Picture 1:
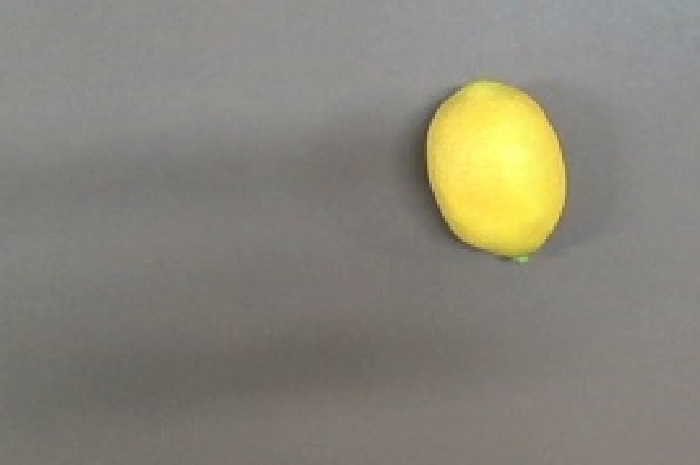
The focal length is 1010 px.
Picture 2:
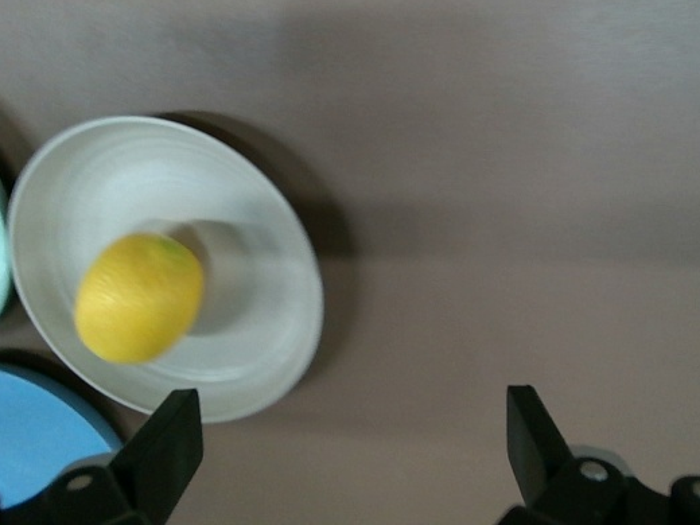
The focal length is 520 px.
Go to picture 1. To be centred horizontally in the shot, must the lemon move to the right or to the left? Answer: left
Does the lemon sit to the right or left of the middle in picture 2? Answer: left
